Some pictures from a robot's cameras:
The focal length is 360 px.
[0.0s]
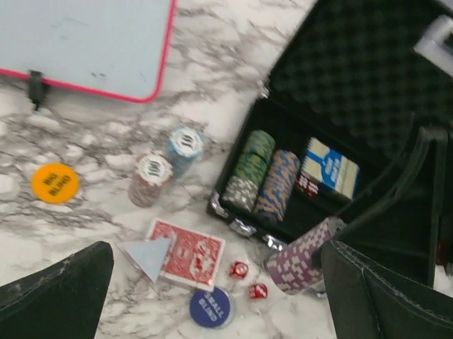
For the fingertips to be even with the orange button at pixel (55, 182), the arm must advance 20 centimetres.
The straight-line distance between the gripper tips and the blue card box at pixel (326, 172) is 41 centimetres.
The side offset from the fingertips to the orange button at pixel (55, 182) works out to 19 centimetres to the left.
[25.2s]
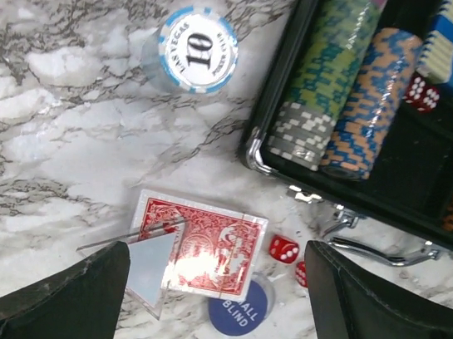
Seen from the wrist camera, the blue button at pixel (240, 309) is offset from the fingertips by 1 centimetre to the right.
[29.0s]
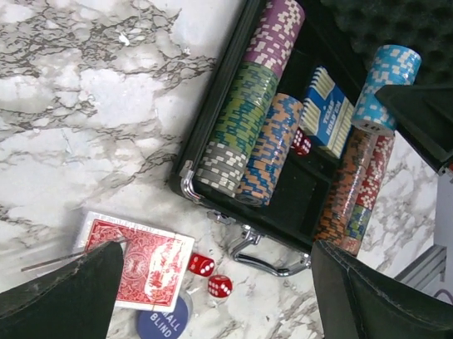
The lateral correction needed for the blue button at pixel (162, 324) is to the left.
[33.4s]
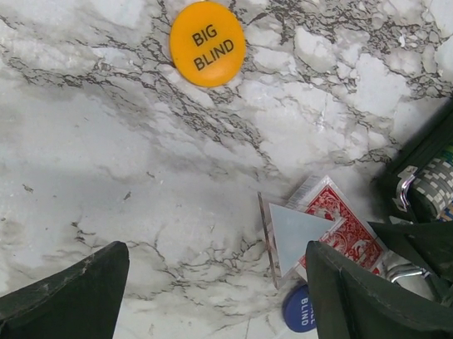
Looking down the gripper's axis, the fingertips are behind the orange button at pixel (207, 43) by 13 centimetres.
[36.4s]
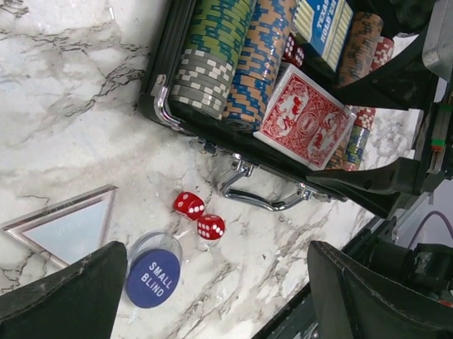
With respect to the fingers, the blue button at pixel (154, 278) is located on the left.
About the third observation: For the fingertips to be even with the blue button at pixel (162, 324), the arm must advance 4 centimetres.
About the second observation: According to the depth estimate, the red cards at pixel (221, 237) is 25 centimetres from the camera.
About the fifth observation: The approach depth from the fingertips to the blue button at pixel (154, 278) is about 5 centimetres.
